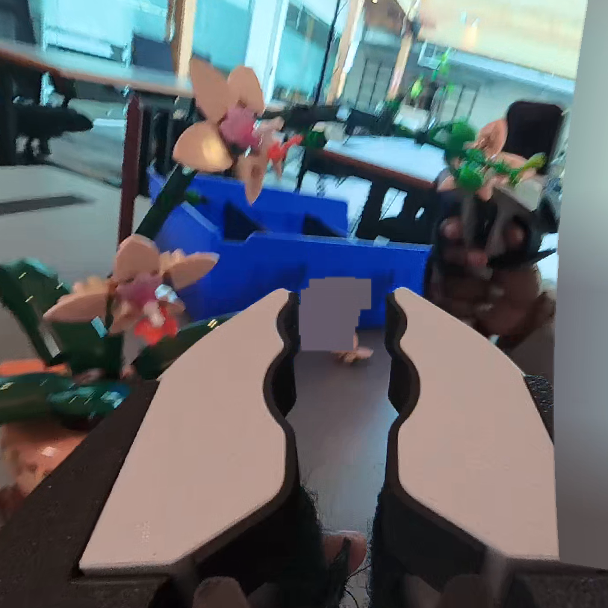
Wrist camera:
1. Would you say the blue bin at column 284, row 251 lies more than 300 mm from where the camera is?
yes
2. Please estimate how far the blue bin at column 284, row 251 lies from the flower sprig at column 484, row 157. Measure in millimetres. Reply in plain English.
In the real scene, the blue bin at column 284, row 251 and the flower sprig at column 484, row 157 are separated by 223 mm, point to point.
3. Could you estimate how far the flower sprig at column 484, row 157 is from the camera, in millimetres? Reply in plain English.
The camera is separated from the flower sprig at column 484, row 157 by 244 mm.
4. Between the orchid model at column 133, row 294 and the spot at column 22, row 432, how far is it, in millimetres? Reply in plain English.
Measured point to point, the spot at column 22, row 432 and the orchid model at column 133, row 294 are 87 mm apart.
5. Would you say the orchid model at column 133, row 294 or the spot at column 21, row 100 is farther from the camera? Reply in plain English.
As for the orchid model at column 133, row 294 and the spot at column 21, row 100, the farther away is the spot at column 21, row 100.
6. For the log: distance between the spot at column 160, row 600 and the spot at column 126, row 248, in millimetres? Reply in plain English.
distance from the spot at column 160, row 600 to the spot at column 126, row 248 is roughly 119 mm
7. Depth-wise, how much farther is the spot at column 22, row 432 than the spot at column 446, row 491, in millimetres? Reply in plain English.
Behind the spot at column 446, row 491, at a greater camera distance, sits the spot at column 22, row 432, by 138 mm.
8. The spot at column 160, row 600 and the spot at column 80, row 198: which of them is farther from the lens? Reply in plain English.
When the spot at column 160, row 600 and the spot at column 80, row 198 are compared by camera distance, the farther is the spot at column 80, row 198.
